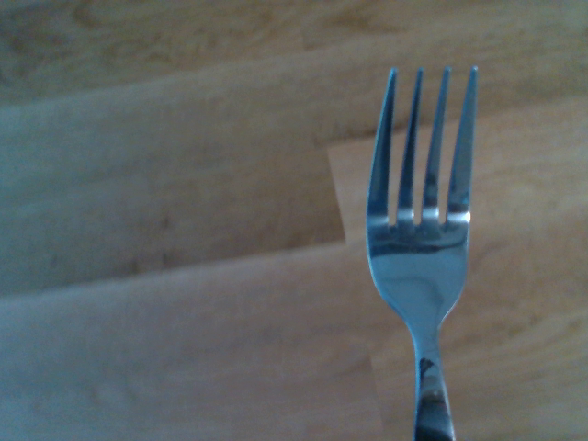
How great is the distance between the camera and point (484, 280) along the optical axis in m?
0.248

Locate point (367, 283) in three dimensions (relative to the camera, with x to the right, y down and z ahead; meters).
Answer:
(0.033, 0.028, 0.250)

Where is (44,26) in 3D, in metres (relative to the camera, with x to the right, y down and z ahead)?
(-0.120, -0.095, 0.271)

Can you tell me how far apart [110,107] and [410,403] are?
0.193 m

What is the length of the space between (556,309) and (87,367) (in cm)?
21.0

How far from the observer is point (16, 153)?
0.265 meters

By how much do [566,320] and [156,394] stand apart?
0.184 meters

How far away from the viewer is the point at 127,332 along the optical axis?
0.254 m

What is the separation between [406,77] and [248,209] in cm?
9.5

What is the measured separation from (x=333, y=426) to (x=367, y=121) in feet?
0.452

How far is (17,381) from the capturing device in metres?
0.254

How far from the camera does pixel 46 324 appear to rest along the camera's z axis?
25.6 centimetres

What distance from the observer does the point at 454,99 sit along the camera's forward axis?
0.256m

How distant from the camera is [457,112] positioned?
25.6 centimetres

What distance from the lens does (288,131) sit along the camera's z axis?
10.21 inches

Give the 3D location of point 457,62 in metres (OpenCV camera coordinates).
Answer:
(0.075, -0.074, 0.258)

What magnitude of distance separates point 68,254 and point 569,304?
0.226 metres

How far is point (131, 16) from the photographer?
0.883 feet
